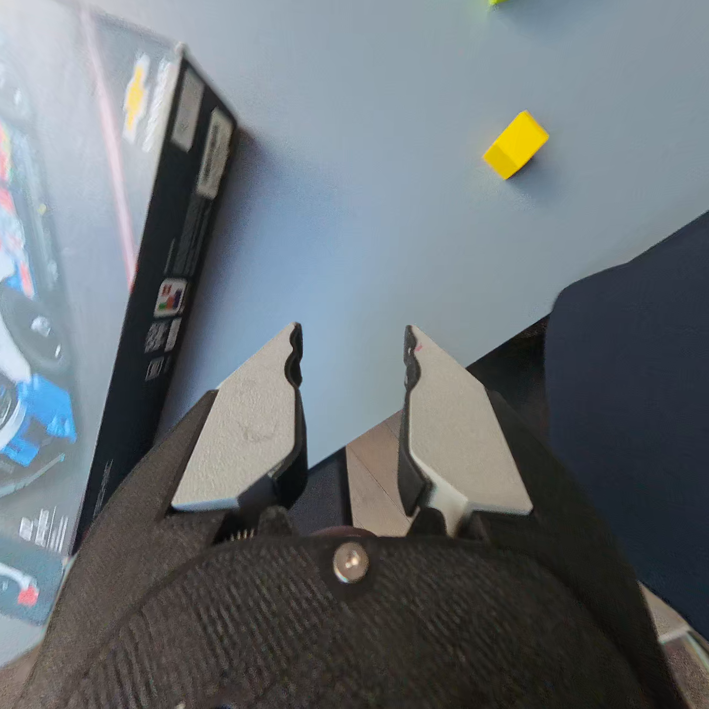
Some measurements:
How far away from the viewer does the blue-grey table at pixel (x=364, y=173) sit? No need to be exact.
24 centimetres.
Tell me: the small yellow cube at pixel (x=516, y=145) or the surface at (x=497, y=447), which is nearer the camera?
The surface at (x=497, y=447).
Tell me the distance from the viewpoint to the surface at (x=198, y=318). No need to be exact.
27 centimetres.
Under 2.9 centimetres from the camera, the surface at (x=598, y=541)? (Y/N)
N.
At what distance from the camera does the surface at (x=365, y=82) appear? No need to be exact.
22 centimetres.
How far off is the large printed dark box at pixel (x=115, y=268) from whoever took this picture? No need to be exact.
19 centimetres.
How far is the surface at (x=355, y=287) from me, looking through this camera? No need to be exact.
26 centimetres.
